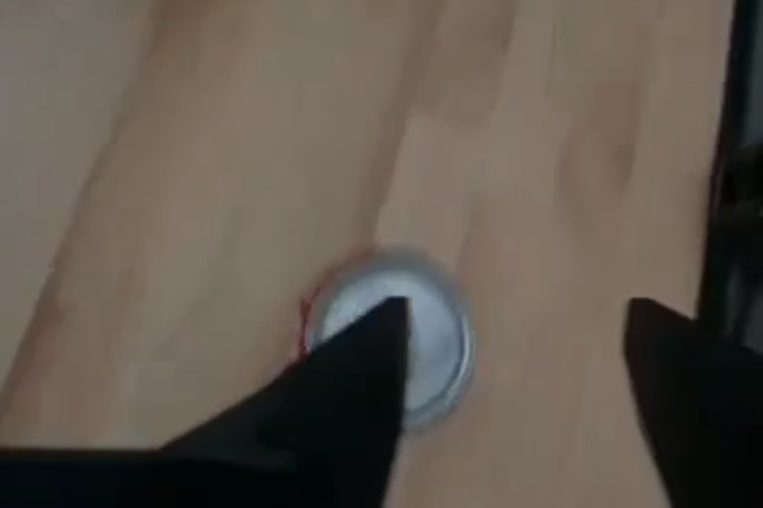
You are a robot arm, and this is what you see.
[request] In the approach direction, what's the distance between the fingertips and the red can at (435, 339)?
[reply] About 84 mm.
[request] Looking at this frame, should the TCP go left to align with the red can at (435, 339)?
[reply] Yes.
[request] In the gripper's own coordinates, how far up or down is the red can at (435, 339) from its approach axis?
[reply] 52 mm down.
